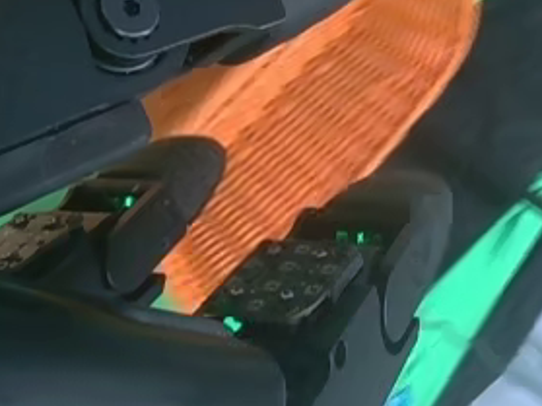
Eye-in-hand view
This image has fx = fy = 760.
Estimate the distance from the camera to the spot at pixel (x=480, y=387). [m] Leave out the unit.
Answer: 1.274
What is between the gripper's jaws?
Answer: an orange ribbed object
Guess how far the spot at (x=344, y=98) is from the lens. [m] Leave out the unit.
Answer: 0.509
does the camera sit more than 2 metres from the spot at pixel (x=527, y=103)
Answer yes or no.
Answer: No.
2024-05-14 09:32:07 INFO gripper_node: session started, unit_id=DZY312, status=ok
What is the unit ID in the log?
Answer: DZY312
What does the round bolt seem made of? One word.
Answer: Metal
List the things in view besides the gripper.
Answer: orange ribbed object, green strip, dark material
